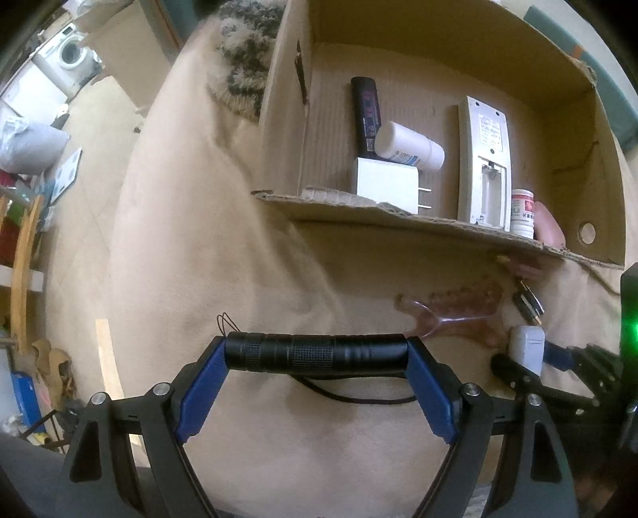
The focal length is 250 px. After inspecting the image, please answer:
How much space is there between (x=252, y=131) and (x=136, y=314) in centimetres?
17.4

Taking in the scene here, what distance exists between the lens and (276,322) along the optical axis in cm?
15.1

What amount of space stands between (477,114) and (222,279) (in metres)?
0.238

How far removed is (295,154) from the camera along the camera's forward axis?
0.440ft

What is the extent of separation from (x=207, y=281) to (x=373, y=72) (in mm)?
216

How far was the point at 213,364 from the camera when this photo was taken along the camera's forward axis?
0.089m

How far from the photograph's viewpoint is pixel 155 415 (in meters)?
0.052

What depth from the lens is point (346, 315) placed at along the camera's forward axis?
0.498 feet

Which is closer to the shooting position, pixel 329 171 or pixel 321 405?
pixel 321 405

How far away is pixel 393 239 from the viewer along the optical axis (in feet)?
0.525

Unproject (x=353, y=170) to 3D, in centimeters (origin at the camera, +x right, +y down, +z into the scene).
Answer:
(2.4, -6.6, 15.1)

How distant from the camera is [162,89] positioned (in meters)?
0.201

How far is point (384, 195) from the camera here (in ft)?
0.470

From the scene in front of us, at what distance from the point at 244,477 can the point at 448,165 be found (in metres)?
0.289

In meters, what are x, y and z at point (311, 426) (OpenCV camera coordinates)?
(-0.003, 0.102, 0.139)

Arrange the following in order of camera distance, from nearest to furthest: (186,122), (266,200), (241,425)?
1. (266,200)
2. (241,425)
3. (186,122)

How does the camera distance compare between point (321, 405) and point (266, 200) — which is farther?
point (321, 405)

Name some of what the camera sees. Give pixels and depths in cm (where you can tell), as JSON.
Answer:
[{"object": "white charger", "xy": [385, 183], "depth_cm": 14.3}, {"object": "fuzzy pillow", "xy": [245, 52]}, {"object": "black remote", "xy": [366, 114], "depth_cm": 15.2}, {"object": "white bottle", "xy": [409, 146], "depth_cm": 13.9}, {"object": "black flashlight", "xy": [317, 353], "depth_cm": 10.6}, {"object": "open cardboard box", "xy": [399, 217], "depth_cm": 7.9}]
